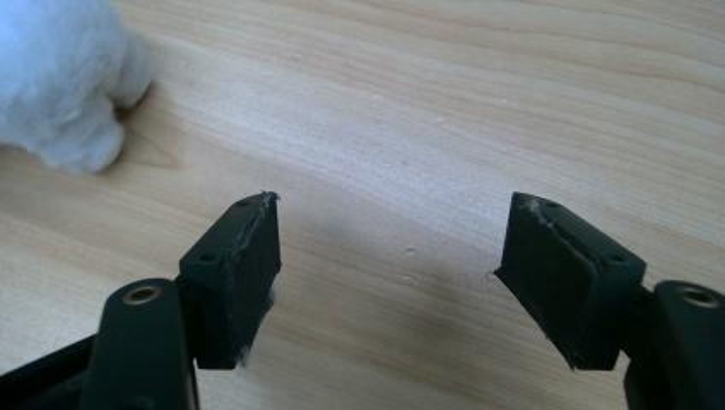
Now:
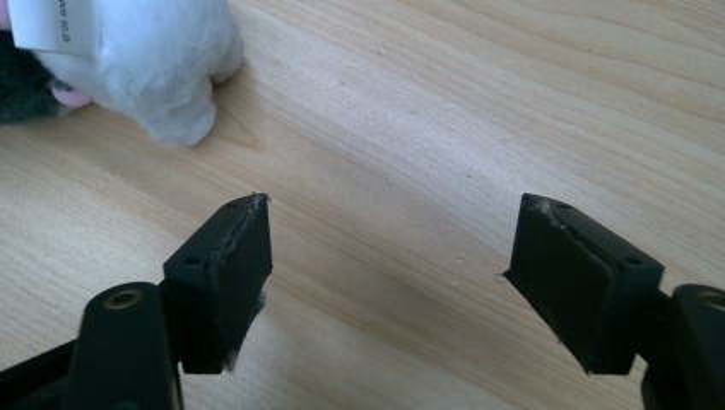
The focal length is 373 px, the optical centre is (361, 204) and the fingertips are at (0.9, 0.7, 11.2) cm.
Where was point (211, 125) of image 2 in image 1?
[118, 147]
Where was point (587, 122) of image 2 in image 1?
[518, 94]
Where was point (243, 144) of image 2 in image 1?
[160, 165]
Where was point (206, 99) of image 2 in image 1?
[104, 118]
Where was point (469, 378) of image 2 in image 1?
[442, 384]
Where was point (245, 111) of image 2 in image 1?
[161, 133]
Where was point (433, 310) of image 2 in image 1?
[388, 311]
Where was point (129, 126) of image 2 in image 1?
[25, 161]
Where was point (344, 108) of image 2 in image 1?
[265, 115]
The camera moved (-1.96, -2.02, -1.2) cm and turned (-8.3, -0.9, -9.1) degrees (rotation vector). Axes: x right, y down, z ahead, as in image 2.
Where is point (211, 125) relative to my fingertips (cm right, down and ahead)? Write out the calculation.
Same point in image 1: (118, 147)
Lens distortion: small
Without the rotation = (118, 147) rotated by (8.3, 0.9, 9.1) degrees = (133, 52)
Disparity in x = 133 − 211 = -78 px
Pixels from centre = 133 − 361 = -228 px
Depth = (focal length × move right − pixels from centre × move ahead) / disparity = (373 × (-1.96) − (-228) × (-1.2)) / (-78) = (-731.08 − 273.6) / (-78) = -1004.68 / (-78) = 12.9 cm
Right of the camera = (x − centre x) × depth / focal length = (211 − 361) × 12.9 / 373 = -5.2 cm
Down from the camera = (y − centre y) × depth / focal length = (125 − 204) × 12.9 / 373 = -2.7 cm
From the fingertips = (right, down, depth) − fingertips = (-5.2, -2.7, 12.9) − (0.9, 0.7, 11.2) = (-6.1, -3.4, 1.7) cm
Between the fingers? no
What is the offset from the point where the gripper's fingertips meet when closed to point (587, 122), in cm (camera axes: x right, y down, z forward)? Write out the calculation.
Same point in image 1: (518, 94)
Lens distortion: small
Without the rotation = (518, 94) rotated by (8.3, 0.9, 9.1) degrees = (554, 60)
Disparity in y = 60 − 122 = -62 px
Pixels from centre = 60 − 204 = -144 px
Depth = (focal length × move down − pixels from centre × move ahead) / disparity = (373 × (-2.02) − (-144) × (-1.2)) / (-62) = (-753.46 − 172.8) / (-62) = -926.26 / (-62) = 14.9 cm
Right of the camera = (x − centre x) × depth / focal length = (587 − 361) × 14.9 / 373 = 9.0 cm
Down from the camera = (y − centre y) × depth / focal length = (122 − 204) × 14.9 / 373 = -3.3 cm
From the fingertips = (right, down, depth) − fingertips = (9.0, -3.3, 14.9) − (0.9, 0.7, 11.2) = (8.1, -4.0, 3.7) cm
Between the fingers? no
